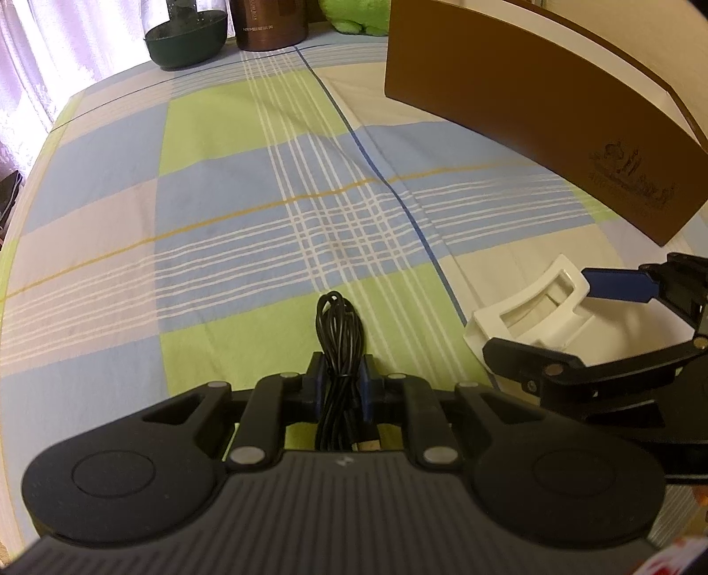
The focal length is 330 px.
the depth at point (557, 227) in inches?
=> about 8.8 inches
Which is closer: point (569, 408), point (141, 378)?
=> point (569, 408)
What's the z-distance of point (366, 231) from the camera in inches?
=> about 8.5 inches
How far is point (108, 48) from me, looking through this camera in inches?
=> about 27.7 inches
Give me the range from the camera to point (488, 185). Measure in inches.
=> about 9.5 inches
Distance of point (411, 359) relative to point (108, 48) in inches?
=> about 52.2 inches
